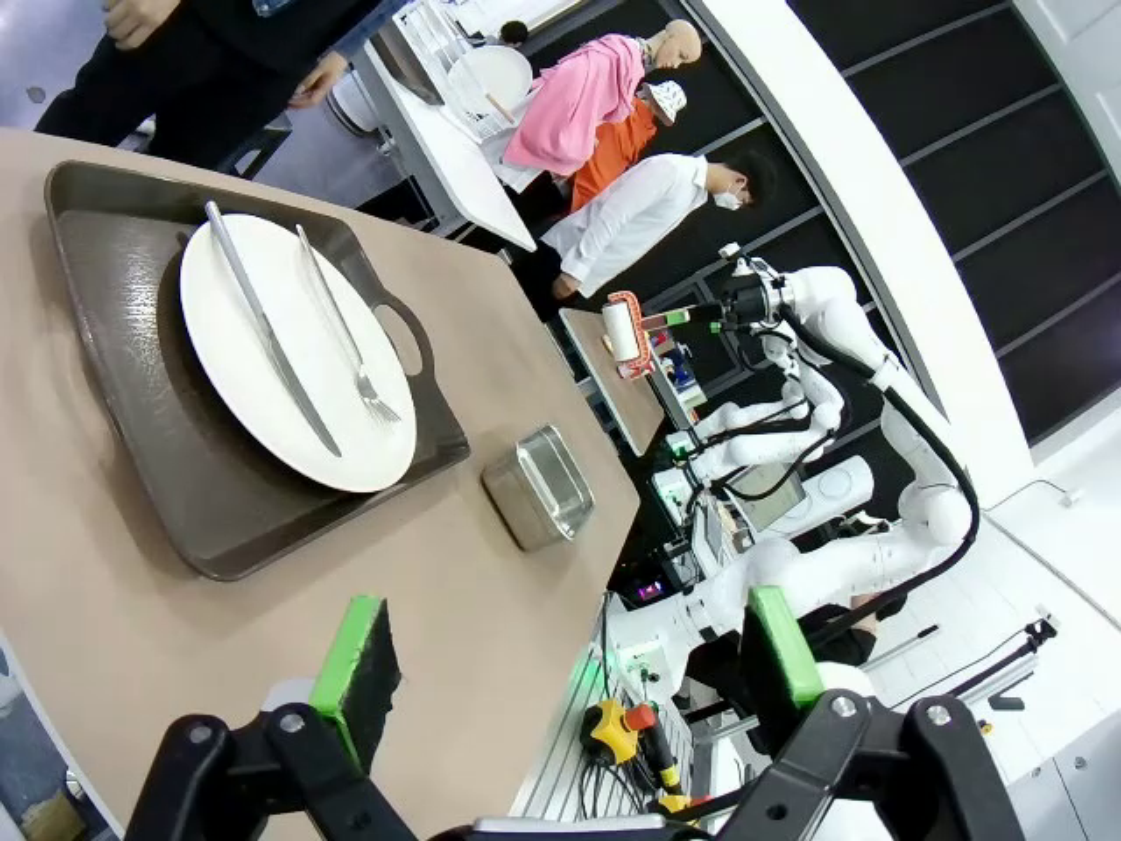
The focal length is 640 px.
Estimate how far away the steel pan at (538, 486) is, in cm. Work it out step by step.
True size ≈ 11.8 cm
Edge pixels: (513, 442), (564, 540)
Size in pixels = √((564 - 513)² + (540 - 442)²) = 110 px
Distance = focal length × true size / size in pixels = 640 × 11.8 / 110 = 68.7 cm
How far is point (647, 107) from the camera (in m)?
2.951
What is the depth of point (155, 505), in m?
0.281
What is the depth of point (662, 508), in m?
2.178
